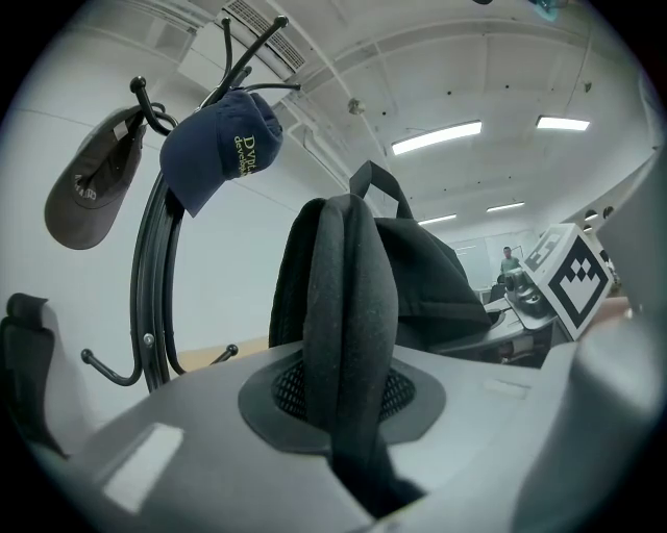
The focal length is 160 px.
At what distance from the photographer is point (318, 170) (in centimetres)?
241.1

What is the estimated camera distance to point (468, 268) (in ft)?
13.77

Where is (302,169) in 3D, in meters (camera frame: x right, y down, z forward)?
(-0.466, -1.358, 2.060)

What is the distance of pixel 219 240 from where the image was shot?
1.05 meters

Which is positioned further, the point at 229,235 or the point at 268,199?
the point at 268,199

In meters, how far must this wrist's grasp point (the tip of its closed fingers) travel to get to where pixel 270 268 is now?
1.48

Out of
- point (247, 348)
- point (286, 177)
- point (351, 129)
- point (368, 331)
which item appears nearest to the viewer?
point (368, 331)

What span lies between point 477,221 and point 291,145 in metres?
5.38

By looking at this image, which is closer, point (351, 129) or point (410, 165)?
point (351, 129)

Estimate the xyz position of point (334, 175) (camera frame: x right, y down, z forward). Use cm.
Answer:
(-1.3, -124.6, 207.3)

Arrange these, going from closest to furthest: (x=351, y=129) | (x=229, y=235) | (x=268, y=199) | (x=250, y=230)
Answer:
1. (x=229, y=235)
2. (x=250, y=230)
3. (x=268, y=199)
4. (x=351, y=129)

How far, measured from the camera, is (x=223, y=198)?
109.6cm

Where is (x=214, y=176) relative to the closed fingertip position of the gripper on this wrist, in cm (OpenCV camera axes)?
(-16.3, -16.4, 4.8)

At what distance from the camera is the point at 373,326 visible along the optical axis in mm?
70

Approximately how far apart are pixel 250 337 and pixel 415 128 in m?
3.58

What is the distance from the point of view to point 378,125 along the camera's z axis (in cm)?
196.7

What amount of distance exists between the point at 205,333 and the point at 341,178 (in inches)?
94.71

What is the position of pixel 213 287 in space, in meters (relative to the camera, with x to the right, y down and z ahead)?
(-0.885, 0.185, 0.969)

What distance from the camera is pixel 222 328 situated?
972 millimetres

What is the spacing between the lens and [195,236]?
891 mm

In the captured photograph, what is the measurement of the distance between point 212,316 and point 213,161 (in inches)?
46.56

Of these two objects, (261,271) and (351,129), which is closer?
(261,271)

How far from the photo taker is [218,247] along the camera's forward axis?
1.04m

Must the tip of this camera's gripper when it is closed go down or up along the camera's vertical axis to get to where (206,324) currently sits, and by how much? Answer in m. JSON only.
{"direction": "down", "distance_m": 0.381}

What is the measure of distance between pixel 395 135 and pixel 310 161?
1528mm

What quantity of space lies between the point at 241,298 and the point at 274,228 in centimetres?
77.4

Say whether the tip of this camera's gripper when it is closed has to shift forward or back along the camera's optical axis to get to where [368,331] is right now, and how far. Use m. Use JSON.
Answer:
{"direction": "back", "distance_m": 0.041}
